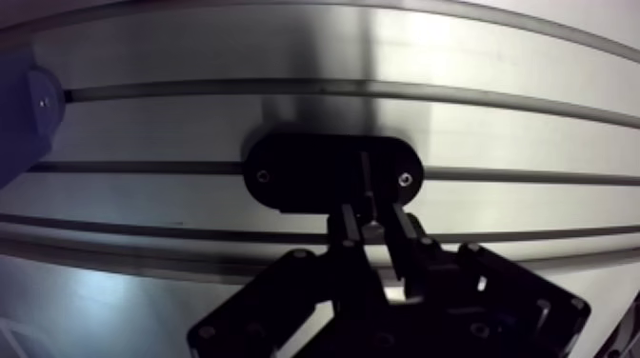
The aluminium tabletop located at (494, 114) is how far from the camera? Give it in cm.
19.7
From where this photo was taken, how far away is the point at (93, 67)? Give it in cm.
18.5
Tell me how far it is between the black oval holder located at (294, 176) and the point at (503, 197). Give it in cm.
14.2
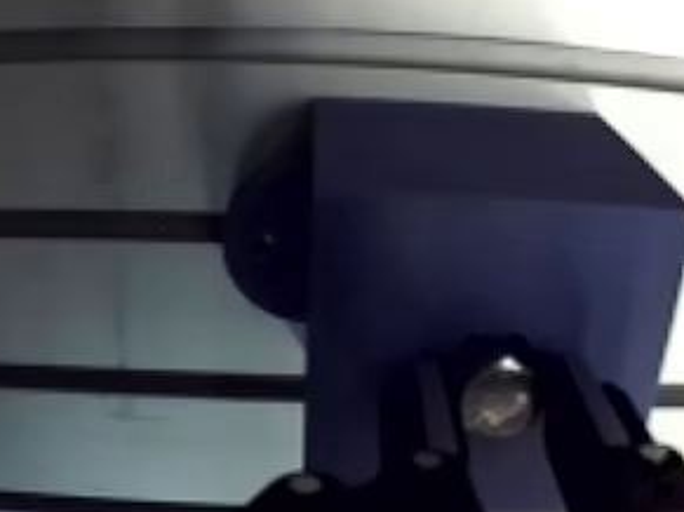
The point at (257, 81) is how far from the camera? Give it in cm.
22.5
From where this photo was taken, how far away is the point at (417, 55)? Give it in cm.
22.7
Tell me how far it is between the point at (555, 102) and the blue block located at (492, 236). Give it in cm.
7.7
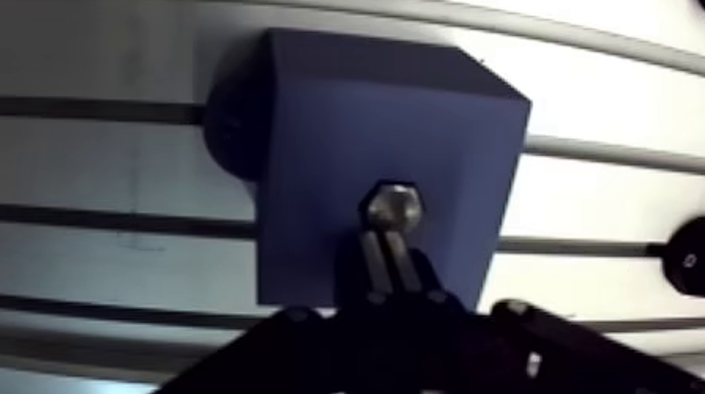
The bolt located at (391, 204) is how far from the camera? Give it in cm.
17.5
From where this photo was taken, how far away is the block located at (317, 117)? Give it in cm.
16.2
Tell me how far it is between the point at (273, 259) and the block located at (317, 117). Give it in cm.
4.6
